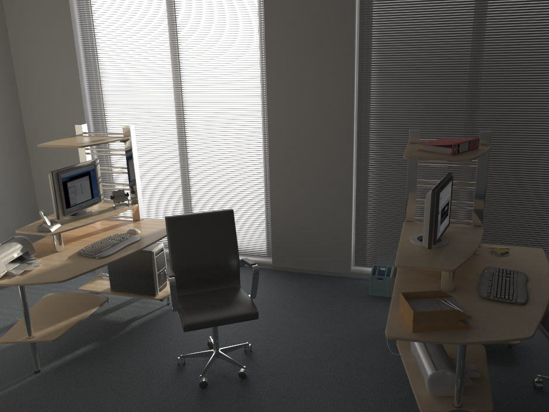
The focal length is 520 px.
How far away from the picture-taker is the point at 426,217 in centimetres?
315

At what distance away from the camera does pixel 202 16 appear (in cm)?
480

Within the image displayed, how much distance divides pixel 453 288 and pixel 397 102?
2012 mm

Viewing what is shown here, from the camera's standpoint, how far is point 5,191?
5.48 metres

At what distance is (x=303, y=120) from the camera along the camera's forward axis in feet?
15.5

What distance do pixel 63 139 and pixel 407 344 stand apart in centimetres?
311

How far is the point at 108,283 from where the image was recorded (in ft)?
15.5

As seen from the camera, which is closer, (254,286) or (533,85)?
(254,286)

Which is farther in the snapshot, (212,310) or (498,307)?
(212,310)

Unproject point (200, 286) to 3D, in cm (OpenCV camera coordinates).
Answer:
(-53, 57, 369)

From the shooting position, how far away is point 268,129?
4.86m

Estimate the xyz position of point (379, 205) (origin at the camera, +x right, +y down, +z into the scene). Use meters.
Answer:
(0.98, 0.00, 4.82)

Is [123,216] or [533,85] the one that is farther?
[123,216]

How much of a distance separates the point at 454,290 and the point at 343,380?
0.98 m

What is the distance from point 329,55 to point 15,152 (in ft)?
11.5

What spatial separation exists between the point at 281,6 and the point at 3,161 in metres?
3.29

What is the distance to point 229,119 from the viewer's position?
5.01 m

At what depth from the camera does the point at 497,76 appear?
4.22 m

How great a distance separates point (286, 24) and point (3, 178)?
3.35 metres

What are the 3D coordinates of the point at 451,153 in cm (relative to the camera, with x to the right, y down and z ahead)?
(111, -33, 324)

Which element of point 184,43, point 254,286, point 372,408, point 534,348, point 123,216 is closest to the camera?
point 372,408

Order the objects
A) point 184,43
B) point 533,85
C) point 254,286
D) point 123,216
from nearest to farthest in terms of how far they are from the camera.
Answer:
point 254,286 → point 533,85 → point 123,216 → point 184,43

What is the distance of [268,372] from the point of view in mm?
3574
